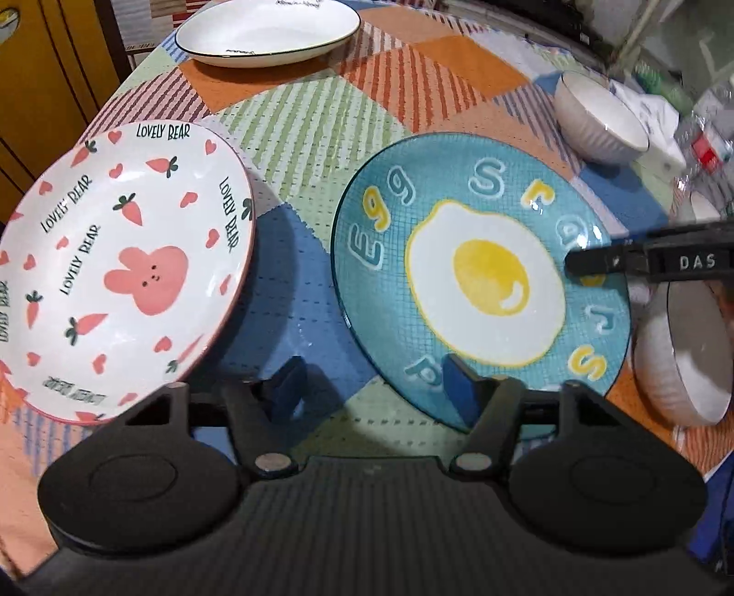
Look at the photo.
What distance is the spot at pixel [281, 32] from the camera at? 30.8 centimeters
How far is the spot at pixel [250, 295] from where the picture was taken? 18.3 centimeters
how far away is the spot at pixel [436, 418] from the spot at pixel [482, 320] 7.3 centimeters
Camera distance of the spot at pixel [430, 255]? 20.4 centimeters
How far away from the viewer does the spot at pixel [482, 320] sit? 19.1 centimeters
Depth of the spot at pixel [353, 374] from the viewer? 17.5 centimeters
